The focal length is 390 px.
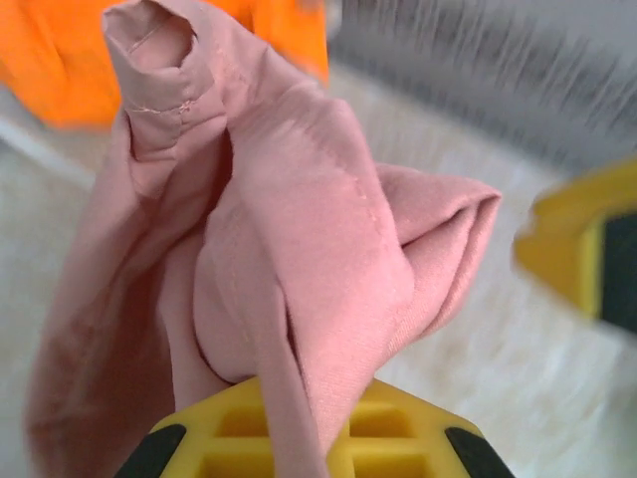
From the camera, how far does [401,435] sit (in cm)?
7.0

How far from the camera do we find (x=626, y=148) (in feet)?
1.51

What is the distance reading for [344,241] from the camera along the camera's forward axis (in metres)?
0.07

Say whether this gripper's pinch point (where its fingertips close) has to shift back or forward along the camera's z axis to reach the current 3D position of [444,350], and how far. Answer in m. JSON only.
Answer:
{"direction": "forward", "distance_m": 0.263}

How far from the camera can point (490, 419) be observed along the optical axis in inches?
12.96

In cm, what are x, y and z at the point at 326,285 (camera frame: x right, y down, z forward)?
(0.3, 0.7, 6.8)

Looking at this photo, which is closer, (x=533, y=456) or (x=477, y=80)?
(x=533, y=456)

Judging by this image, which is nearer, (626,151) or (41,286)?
(41,286)

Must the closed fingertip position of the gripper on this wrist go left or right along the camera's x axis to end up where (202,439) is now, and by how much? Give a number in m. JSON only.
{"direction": "left", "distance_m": 0.018}

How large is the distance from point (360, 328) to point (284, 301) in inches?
0.54

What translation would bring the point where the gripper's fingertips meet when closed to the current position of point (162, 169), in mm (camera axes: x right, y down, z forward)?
(-45, -56, 23)

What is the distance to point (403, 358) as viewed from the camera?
0.35m

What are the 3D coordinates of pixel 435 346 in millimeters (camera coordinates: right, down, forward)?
(113, 95, 359)

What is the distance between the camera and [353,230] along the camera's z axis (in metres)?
0.07

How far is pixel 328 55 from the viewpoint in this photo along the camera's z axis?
21.95 inches

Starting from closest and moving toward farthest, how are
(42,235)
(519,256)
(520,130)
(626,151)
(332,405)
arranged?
(332,405) → (519,256) → (42,235) → (626,151) → (520,130)

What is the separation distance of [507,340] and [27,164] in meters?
0.54

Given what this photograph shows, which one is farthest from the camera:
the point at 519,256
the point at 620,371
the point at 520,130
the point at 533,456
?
the point at 520,130

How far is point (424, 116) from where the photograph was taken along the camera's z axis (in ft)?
1.66

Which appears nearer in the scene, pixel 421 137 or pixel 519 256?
pixel 519 256

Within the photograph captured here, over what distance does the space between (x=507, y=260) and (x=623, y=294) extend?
30.6cm

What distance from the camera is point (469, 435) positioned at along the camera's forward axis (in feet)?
0.20

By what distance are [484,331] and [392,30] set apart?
410mm

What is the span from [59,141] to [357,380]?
49.9cm

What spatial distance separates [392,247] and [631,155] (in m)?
0.55

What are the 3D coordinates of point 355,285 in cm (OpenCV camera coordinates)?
(0.8, 0.7, 6.8)

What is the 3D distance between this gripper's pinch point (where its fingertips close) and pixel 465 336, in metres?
0.31
